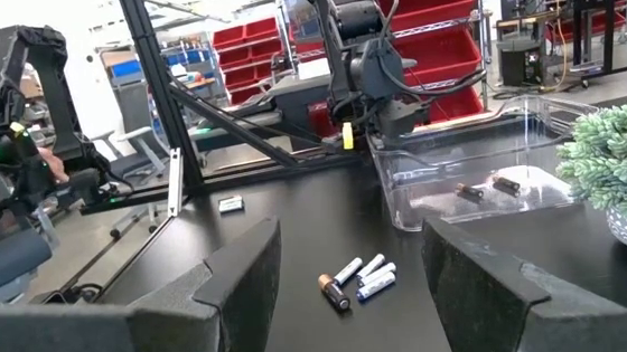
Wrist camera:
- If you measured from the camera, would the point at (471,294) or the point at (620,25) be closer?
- The point at (471,294).
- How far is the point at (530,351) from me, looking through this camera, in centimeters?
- Approximately 6.1cm.
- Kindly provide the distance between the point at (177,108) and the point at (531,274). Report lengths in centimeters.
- Approximately 74.6cm.
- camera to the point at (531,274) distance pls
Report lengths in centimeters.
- Approximately 7.0cm.
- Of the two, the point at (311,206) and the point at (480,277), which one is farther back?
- The point at (311,206).
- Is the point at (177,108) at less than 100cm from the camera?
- Yes.
